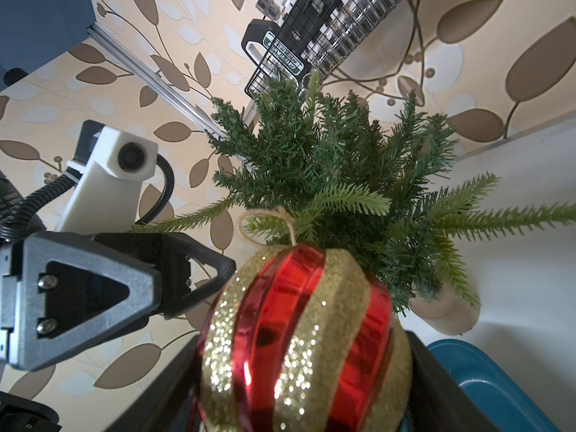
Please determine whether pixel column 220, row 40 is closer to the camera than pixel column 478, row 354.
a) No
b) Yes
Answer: a
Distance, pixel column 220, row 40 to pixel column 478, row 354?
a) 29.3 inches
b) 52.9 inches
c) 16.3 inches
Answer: a
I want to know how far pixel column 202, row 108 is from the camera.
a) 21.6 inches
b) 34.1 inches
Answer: b
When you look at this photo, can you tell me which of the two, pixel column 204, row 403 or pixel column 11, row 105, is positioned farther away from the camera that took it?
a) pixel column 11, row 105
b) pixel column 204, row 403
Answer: a
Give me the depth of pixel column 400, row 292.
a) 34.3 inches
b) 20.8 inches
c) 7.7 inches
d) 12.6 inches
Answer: c
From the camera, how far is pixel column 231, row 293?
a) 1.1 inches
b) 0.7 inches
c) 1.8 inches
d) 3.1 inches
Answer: d
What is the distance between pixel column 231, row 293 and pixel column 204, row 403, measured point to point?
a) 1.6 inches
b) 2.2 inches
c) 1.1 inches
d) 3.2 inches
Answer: c
